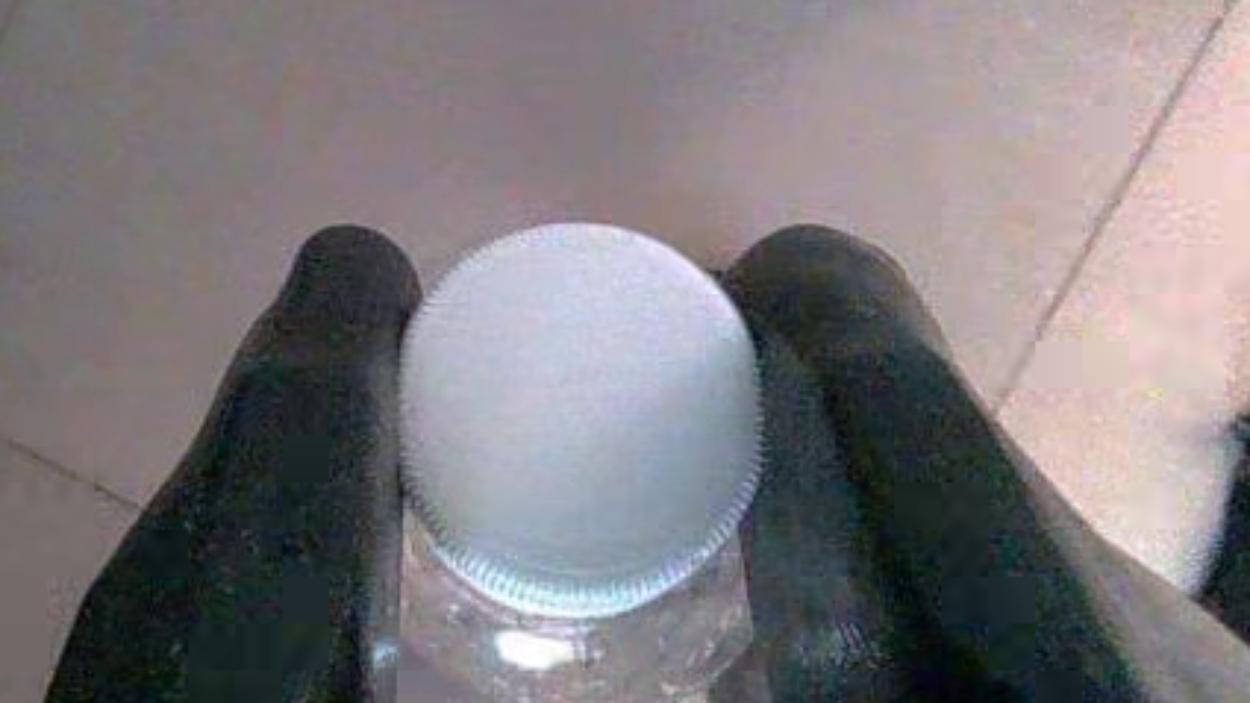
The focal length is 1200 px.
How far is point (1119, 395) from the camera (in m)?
0.62
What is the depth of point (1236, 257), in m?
0.61
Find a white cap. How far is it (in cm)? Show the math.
Pixel: (577, 386)
Opposite edges: (580, 225), (580, 616)
Apparent size = 616 − 225 = 391 px
Real size ≈ 2.8 cm
Depth = focal length × real size / apparent size = 1200 × 2.8 / 391 = 8.6 cm
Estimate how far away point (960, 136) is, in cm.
62.4
